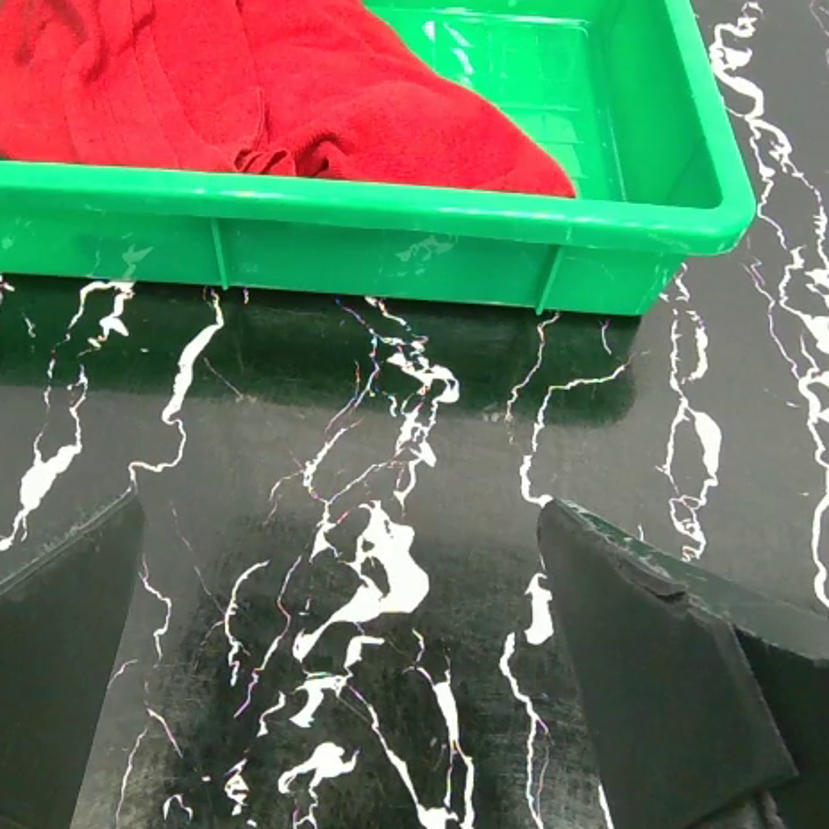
**Question:** Is it the red cloth located at (284, 88) or the tray located at (606, 79) that's closer to the gripper fingers?
**Answer:** The red cloth

